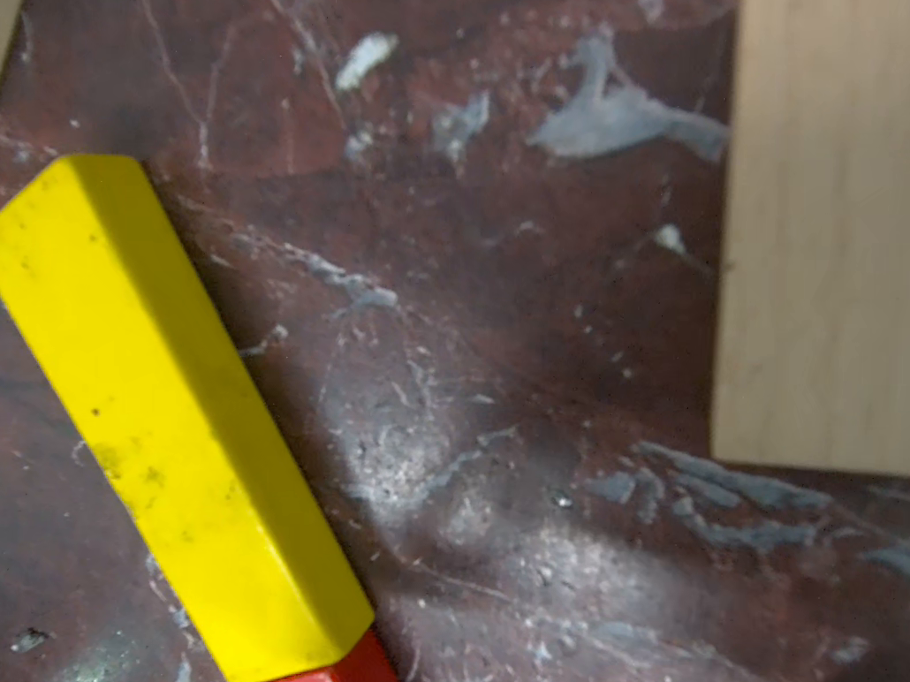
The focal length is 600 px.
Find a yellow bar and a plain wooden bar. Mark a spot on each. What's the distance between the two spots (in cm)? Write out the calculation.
Yellow bar: at (82, 254), depth ≈ 9.6 cm
Plain wooden bar: at (906, 8), depth ≈ 5.7 cm
Difference in the image plane ≈ 10.8 cm
Depth difference = 9.6 - 5.7 = 3.9 cm
Straight-line distance = √(difference in the image plane² + depth difference²) = √(10.8² + 3.9²) = 11.5 cm
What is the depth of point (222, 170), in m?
0.101
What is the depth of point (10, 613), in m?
0.163
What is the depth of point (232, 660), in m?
0.117
